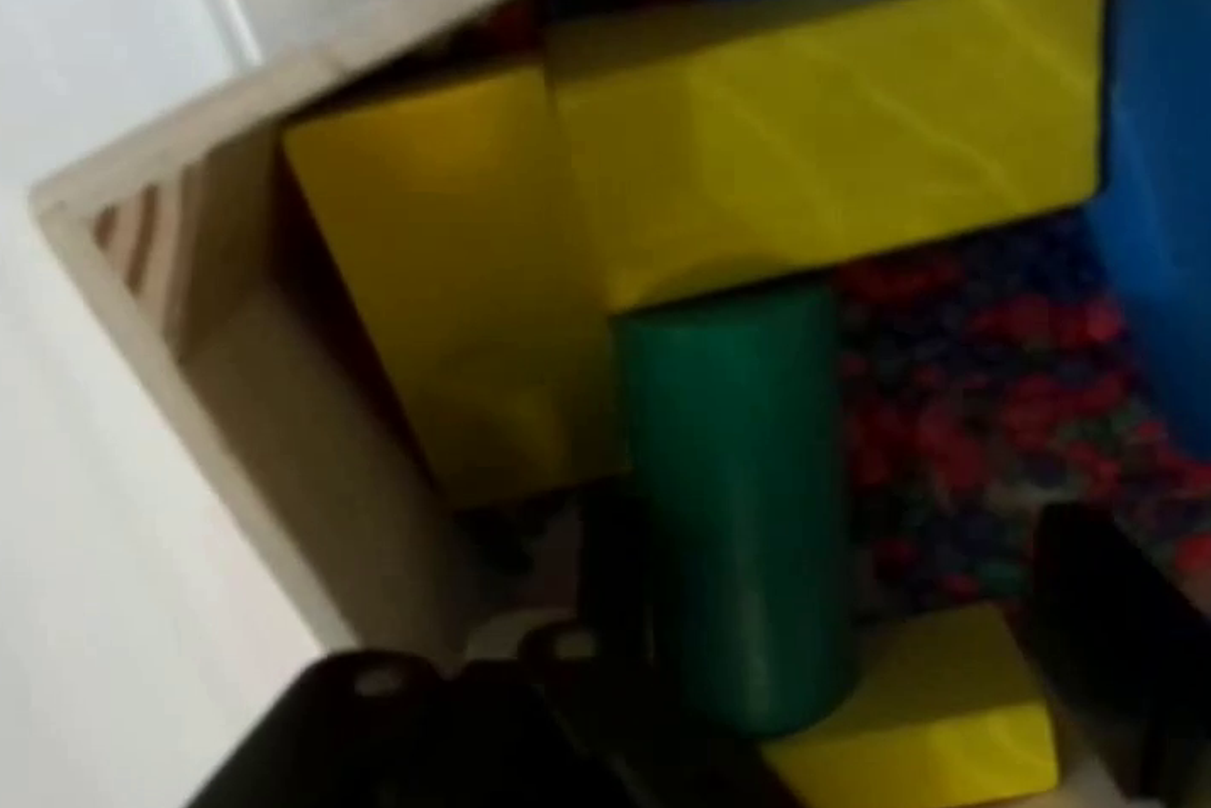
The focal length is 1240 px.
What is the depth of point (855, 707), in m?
0.174
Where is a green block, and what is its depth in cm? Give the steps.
Position in the image: (740, 521)
Edges: (650, 523), (844, 502)
Size in pixels = √((844 - 650)² + (523 - 502)²) = 195 px
Actual size ≈ 2.6 cm
Depth = focal length × actual size / size in pixels = 1240 × 2.6 / 195 = 16.5 cm
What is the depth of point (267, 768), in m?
0.106
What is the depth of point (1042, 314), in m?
0.175
